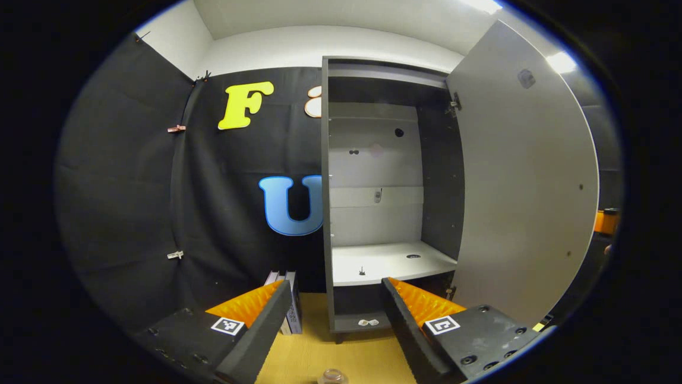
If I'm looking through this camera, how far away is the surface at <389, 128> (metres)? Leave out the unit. 0.698
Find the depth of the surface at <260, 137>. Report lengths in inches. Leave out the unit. 31.6
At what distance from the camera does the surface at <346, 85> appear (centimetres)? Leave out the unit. 47.5
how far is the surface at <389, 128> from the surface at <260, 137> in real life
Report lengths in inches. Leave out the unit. 22.8
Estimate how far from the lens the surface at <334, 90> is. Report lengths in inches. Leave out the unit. 20.4
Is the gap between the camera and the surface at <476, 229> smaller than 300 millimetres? nope
